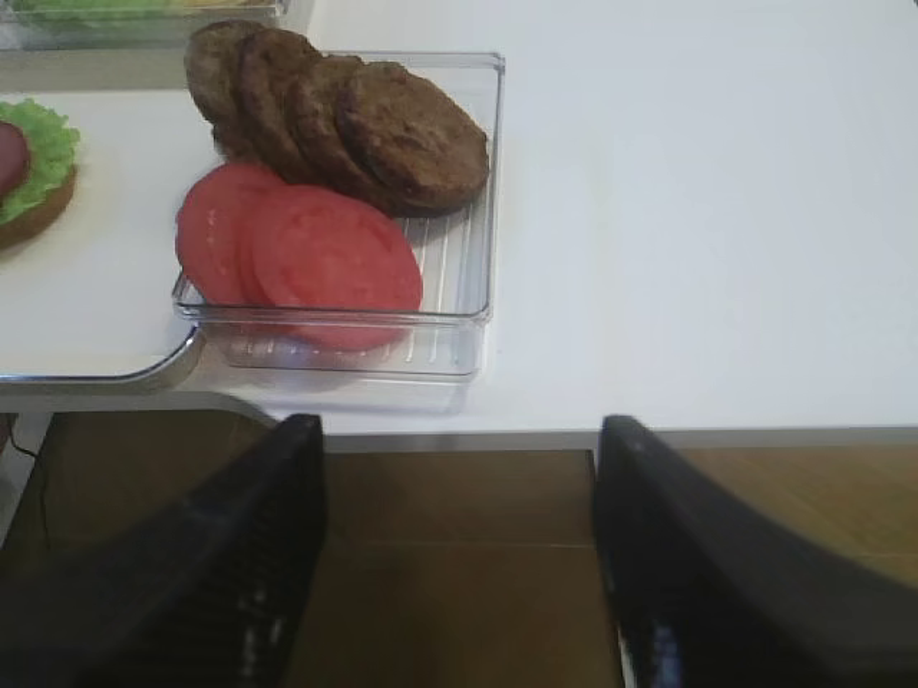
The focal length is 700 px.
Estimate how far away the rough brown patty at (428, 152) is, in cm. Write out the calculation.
True size ≈ 8.8 cm
Opposite edges: (350, 79), (475, 195)
Apparent size = √((475 − 350)² + (195 − 79)²) = 171 px
Distance = focal length × true size / apparent size = 700 × 8.8 / 171 = 36.0 cm
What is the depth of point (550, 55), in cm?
48.6
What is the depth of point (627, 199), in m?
0.395
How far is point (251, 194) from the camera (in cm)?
32.6
